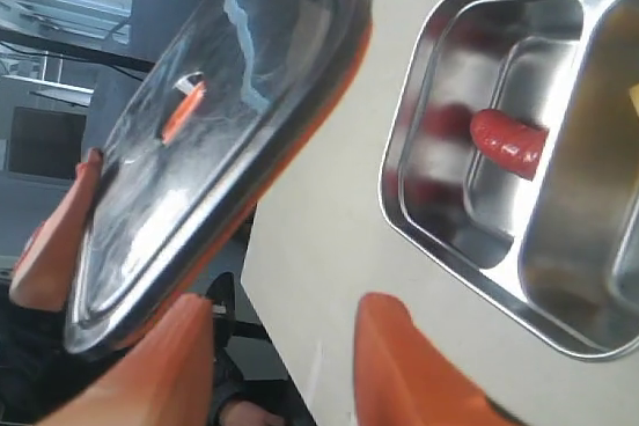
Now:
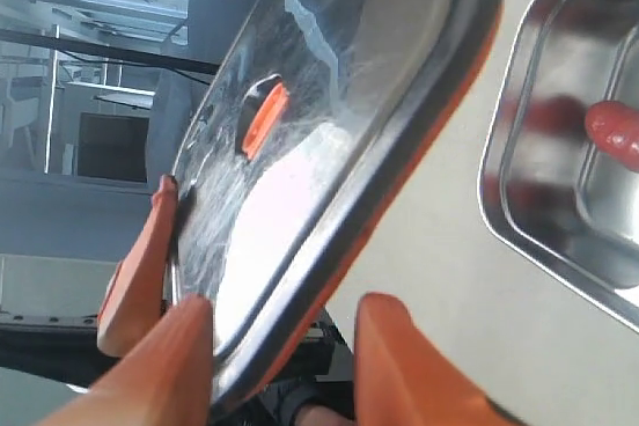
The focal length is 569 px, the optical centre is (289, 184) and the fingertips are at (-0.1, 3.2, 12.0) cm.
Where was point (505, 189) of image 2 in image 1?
[402, 185]
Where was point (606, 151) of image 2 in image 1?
[484, 152]
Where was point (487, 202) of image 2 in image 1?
[386, 196]
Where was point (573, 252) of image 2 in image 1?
[458, 242]
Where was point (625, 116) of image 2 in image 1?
[501, 122]
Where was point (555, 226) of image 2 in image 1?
[444, 219]
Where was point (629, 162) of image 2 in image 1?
[502, 162]
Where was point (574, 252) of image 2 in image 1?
[459, 242]
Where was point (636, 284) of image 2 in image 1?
[495, 265]
